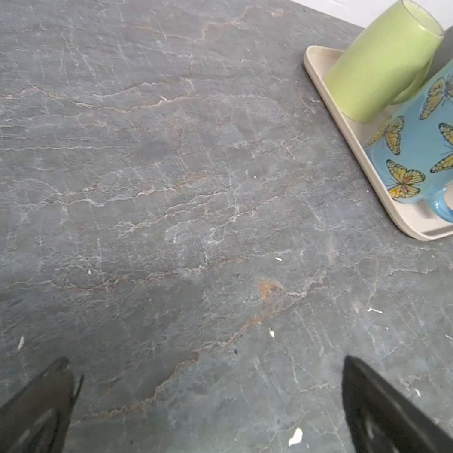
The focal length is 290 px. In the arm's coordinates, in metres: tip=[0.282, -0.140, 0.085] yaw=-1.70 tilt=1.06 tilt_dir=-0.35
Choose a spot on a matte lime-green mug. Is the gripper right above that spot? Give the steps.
Matte lime-green mug: pixel (380, 59)
Spot straight below the gripper: (155, 378)
Gap right in the picture ≈ 0.201 m
Gap up in the picture ≈ 0.279 m
Picture right, in the arm's axes = (cos(yaw), sin(yaw)) = (cos(-1.70), sin(-1.70)) = (-0.129, -0.992)
Picture up, in the arm's axes = (-sin(yaw), cos(yaw)) = (0.992, -0.129)
Move = gap right × picture right + gap up × picture up = 0.201 × (-0.129, -0.992) + 0.279 × (0.992, -0.129) = (0.251, -0.235) m
Target = tip + move = (0.282, -0.140) + (0.251, -0.235) = (0.533, -0.375) m
Length of the move = √(0.251² + (-0.235)²) = 0.344 m
Lined up (within 0.02 m)? 0.344 ≥ 0.02, so no
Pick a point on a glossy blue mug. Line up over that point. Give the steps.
Glossy blue mug: pixel (442, 140)
Spot straight below the gripper: (155, 378)
Gap right in the picture ≈ 0.231 m
Gap up in the picture ≈ 0.178 m
Picture right, in the arm's axes = (cos(yaw), sin(yaw)) = (cos(-1.70), sin(-1.70)) = (-0.129, -0.992)
Picture up, in the arm's axes = (-sin(yaw), cos(yaw)) = (0.992, -0.129)
Move = gap right × picture right + gap up × picture up = 0.231 × (-0.129, -0.992) + 0.178 × (0.992, -0.129) = (0.147, -0.252) m
Target = tip + move = (0.282, -0.140) + (0.147, -0.252) = (0.429, -0.392) m
Length of the move = √(0.147² + (-0.252)²) = 0.292 m
Lined up before moving (within 0.02 m)? 0.292 ≥ 0.02, so no
